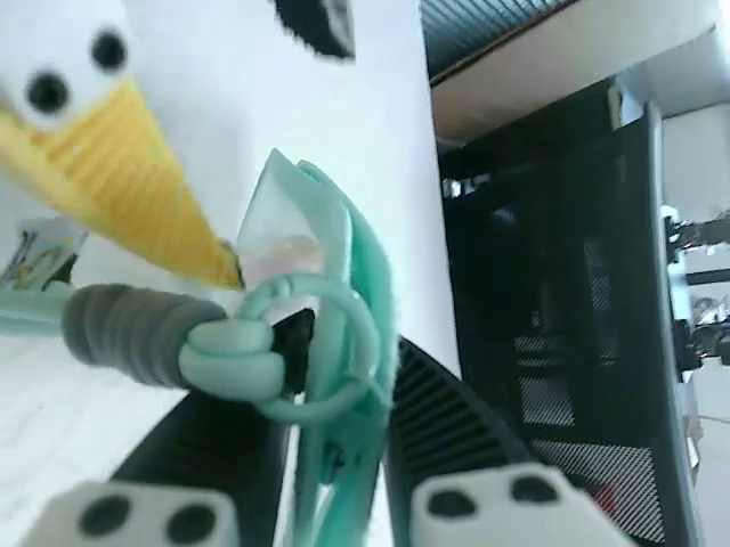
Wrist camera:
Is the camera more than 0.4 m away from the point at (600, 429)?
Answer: yes
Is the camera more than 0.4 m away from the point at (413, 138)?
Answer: yes
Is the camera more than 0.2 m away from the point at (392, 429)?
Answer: no
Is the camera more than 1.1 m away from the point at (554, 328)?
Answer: no
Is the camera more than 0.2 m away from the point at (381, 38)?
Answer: yes
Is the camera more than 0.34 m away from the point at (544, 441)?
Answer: yes
